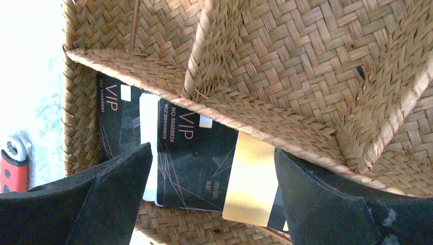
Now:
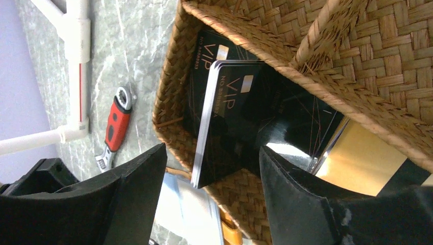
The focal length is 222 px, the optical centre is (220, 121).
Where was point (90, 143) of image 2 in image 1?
out of view
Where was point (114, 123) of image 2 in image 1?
[8, 181]
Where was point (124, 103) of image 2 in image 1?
[16, 154]
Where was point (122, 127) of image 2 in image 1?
[20, 183]
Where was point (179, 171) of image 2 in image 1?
hidden
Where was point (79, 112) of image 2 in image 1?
out of view
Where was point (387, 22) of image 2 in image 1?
[257, 43]
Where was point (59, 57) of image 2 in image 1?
out of view
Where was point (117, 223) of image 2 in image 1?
on the gripper
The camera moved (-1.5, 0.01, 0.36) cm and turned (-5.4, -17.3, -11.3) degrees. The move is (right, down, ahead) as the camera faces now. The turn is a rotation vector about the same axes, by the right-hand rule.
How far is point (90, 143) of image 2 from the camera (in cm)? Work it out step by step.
In image 1: out of view, so can't triangulate
Depth by eye ≈ 47.1 cm
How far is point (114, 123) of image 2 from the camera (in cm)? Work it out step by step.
In image 1: (8, 181)
Lens distortion: small
With the camera's turn undone = (8, 181) rotated by (5.4, 17.3, 11.3) degrees = (107, 122)
Disparity in x = 107 - 114 = -7 px, too small to triangulate
Depth by eye ≈ 33.6 cm
